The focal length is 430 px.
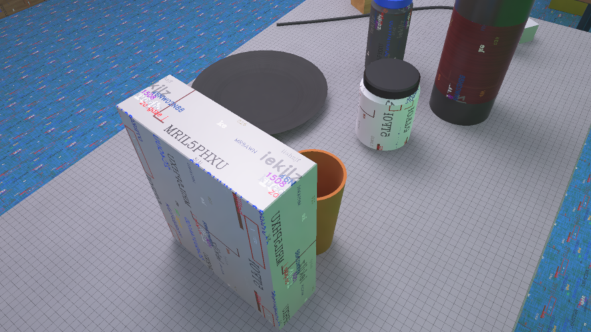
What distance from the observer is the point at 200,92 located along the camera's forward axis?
2.156ft

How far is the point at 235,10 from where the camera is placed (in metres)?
2.723

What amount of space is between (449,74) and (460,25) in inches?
2.74

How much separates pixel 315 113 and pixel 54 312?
15.59 inches

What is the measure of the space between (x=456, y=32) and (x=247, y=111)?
0.306m

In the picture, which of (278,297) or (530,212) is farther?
(530,212)

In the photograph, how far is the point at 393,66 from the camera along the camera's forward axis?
0.535m

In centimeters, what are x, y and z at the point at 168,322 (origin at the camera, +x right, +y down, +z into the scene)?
(-12.8, 15.7, 42.8)

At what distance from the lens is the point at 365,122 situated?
0.555 m

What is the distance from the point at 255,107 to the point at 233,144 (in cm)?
33.7

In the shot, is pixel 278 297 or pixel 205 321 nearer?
pixel 278 297

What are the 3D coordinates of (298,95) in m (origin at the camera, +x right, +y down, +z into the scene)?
(0.005, -0.110, 0.660)

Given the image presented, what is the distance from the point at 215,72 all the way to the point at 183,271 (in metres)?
0.351

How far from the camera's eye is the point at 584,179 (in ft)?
5.592

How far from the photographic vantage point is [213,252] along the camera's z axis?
0.414 m

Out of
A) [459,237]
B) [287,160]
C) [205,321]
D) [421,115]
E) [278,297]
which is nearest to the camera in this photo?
[287,160]

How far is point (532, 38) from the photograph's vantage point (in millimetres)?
748

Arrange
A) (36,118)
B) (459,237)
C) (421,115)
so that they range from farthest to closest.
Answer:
(36,118), (421,115), (459,237)

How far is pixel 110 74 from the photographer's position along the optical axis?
7.510 feet

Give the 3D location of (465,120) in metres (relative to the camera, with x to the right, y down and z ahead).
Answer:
(0.241, -0.065, 0.602)

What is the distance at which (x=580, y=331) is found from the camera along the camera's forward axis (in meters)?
1.302

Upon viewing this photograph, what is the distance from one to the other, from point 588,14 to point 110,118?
2191mm
